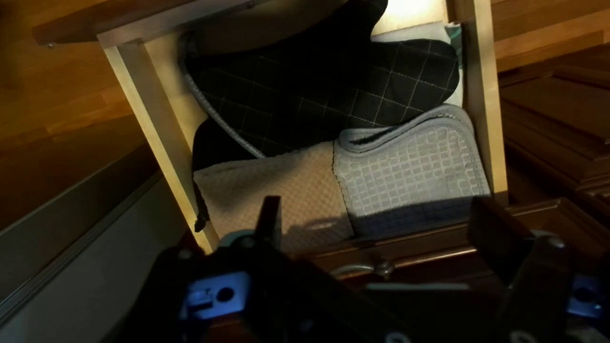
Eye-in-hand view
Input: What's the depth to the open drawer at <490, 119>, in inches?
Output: 16.8
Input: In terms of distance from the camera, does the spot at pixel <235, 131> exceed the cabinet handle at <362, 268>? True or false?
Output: true
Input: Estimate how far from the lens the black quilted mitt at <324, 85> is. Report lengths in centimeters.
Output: 45.7
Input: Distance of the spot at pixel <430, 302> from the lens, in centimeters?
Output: 9.1
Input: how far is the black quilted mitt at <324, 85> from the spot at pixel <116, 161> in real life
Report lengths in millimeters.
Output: 345
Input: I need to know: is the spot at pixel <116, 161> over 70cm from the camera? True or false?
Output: false
